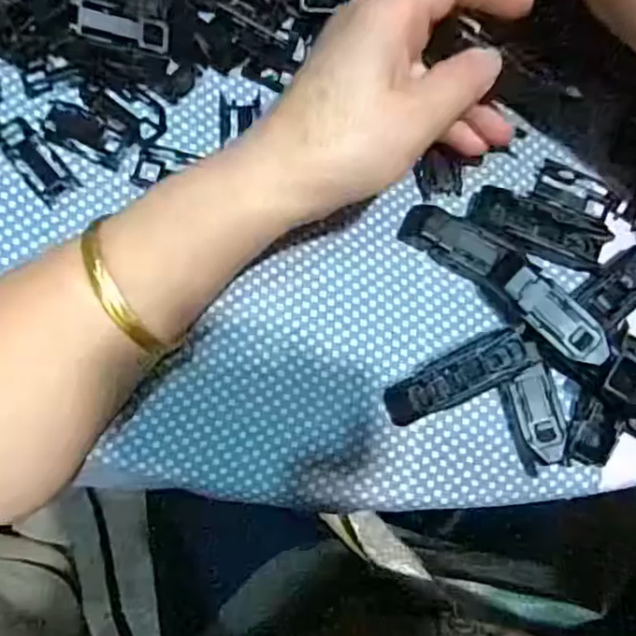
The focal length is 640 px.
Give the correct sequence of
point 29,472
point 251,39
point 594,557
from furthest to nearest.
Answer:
point 594,557 > point 251,39 > point 29,472

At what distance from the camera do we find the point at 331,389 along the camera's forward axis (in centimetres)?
29.2

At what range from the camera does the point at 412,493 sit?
27.9 centimetres

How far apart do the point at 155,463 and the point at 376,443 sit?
9.9 cm

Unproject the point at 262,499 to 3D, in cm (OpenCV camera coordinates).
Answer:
(-2.4, 8.3, 28.5)

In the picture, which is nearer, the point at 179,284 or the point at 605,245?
the point at 179,284

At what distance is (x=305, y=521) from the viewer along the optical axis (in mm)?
486

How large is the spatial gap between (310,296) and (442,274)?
0.063 metres

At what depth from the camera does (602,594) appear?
44.1 centimetres

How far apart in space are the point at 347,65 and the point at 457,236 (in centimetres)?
9.9

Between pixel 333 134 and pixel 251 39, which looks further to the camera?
pixel 251 39

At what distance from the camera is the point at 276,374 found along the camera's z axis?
0.967 feet

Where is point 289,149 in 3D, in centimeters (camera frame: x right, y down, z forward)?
(-0.9, -5.7, 23.3)

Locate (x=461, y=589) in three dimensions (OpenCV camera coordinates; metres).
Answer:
(0.109, 0.207, 0.459)

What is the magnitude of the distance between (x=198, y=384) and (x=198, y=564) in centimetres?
27.0

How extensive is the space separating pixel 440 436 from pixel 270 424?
77 millimetres

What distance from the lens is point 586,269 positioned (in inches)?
11.80

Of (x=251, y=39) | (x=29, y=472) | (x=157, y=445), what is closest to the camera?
(x=29, y=472)

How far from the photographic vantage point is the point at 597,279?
0.982 ft

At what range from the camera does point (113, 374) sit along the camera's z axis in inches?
10.25

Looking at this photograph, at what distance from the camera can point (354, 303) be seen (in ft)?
0.986

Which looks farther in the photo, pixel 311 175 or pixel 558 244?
pixel 558 244

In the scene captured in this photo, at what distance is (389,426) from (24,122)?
22.1 cm
